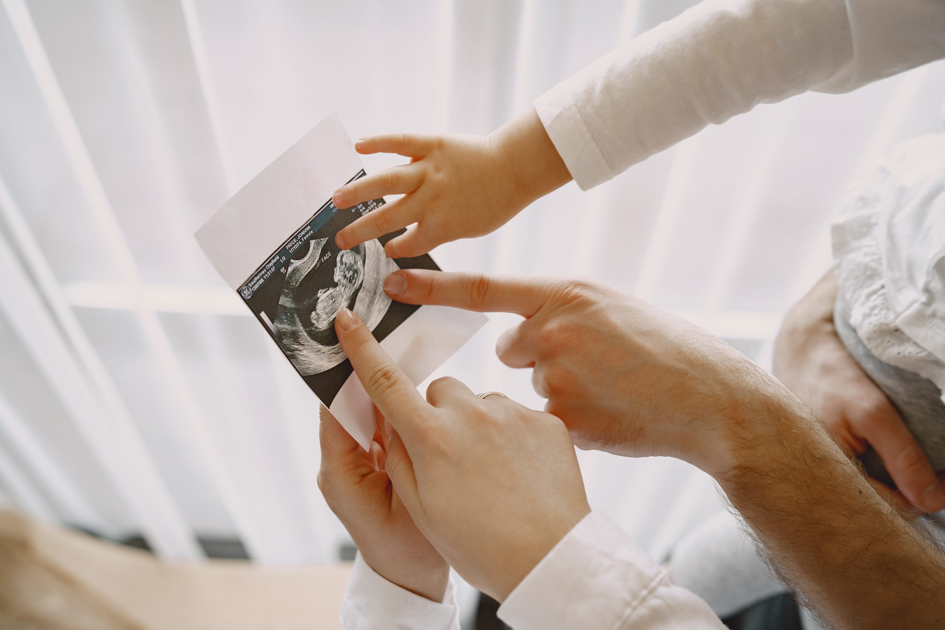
Operator: how long is the thing, the white sleeve cuff seen at 573,135
Use cm. Format: JSON
Robot: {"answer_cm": 6.0}
Operator: How wide does the hand have to open to take the ultrasound photo? Use cm. Format: JSON
Robot: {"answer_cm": 11.5}
